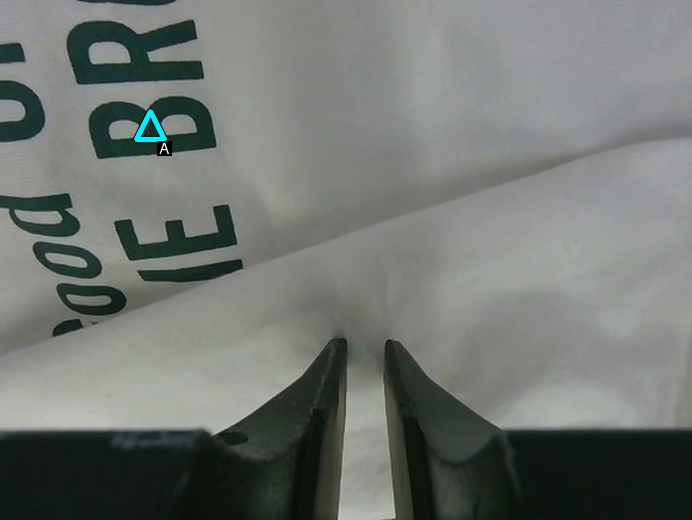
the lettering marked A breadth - 0.012 m
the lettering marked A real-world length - 0.031 m
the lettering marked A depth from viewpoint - 0.122 m
